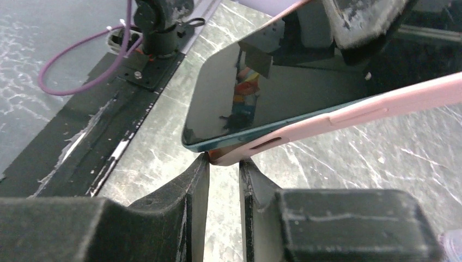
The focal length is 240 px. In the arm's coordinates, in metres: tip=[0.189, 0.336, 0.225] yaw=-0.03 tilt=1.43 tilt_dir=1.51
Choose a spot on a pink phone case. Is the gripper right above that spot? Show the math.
Pink phone case: at (435, 93)
Going straight down, the gripper lands at: (226, 159)
Offset right in the picture ≈ 0.042 m
Offset up in the picture ≈ -0.020 m (as if seen from straight overhead; perspective puts the point's pixel above the landing spot)
Picture right, in the arm's axes = (cos(yaw), sin(yaw)) = (cos(-0.03), sin(-0.03)) = (1.000, -0.030)
Picture up, in the arm's axes = (-sin(yaw), cos(yaw)) = (0.030, 1.000)
Move = offset right × picture right + offset up × picture up = 0.042 × (1.000, -0.030) + (-0.020) × (0.030, 1.000) = (0.041, -0.021) m
Goal = tip + move = (0.189, 0.336) + (0.041, -0.021) = (0.230, 0.315) m
Length of the move = √(0.041² + (-0.021)²) = 0.046 m
Lined up (within 0.02 m)? 0.046 ≥ 0.02, so no
